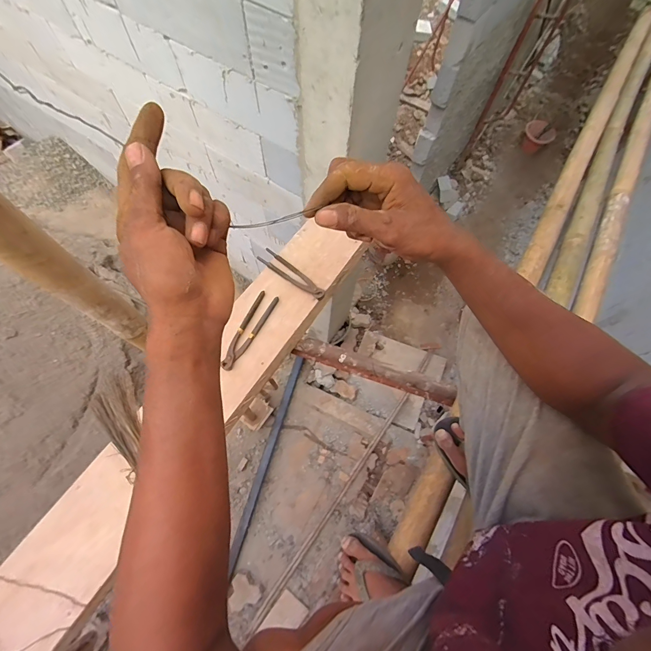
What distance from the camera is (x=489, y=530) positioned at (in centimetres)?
37.7

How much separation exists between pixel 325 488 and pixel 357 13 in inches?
101.84

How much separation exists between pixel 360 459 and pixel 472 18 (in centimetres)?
283.8

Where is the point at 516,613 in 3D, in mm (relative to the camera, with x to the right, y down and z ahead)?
(172, 260, 298)

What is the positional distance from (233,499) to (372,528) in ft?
3.30

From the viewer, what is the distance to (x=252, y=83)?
1133mm

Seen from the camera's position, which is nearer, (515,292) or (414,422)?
(515,292)

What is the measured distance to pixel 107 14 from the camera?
1331 millimetres

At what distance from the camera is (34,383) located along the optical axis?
1.99 metres

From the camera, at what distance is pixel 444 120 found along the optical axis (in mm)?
2386

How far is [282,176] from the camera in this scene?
4.758ft

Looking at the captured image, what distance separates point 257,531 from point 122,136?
2.80 metres

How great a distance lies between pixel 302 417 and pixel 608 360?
2497 mm

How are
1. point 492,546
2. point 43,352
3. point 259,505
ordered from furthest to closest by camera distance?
point 259,505 → point 43,352 → point 492,546

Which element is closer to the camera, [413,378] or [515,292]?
[515,292]

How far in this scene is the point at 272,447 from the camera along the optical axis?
2573 mm

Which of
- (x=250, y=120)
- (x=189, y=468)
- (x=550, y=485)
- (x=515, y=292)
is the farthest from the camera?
(x=250, y=120)

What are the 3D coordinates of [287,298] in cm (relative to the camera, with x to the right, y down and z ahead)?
(-10.3, -7.4, 88.6)

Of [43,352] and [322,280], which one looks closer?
[322,280]

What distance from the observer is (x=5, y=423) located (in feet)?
6.20

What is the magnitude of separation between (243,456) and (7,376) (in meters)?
1.50

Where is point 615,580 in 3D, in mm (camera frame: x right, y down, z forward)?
(214, 189, 245)

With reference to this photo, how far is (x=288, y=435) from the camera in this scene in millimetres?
2628
